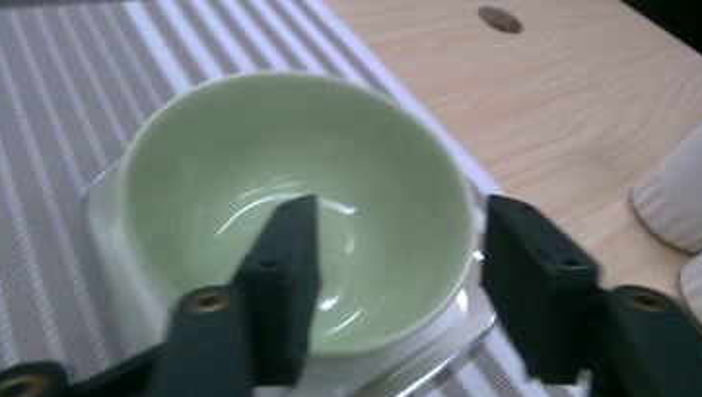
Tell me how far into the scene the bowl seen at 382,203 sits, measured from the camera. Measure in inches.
7.9 inches

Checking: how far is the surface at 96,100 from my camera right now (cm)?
23.7 centimetres

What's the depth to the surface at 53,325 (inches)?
6.4 inches

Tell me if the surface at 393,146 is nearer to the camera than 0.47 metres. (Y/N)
Y

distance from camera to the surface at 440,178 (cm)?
17.5 centimetres

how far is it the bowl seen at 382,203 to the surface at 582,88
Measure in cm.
28.0 centimetres

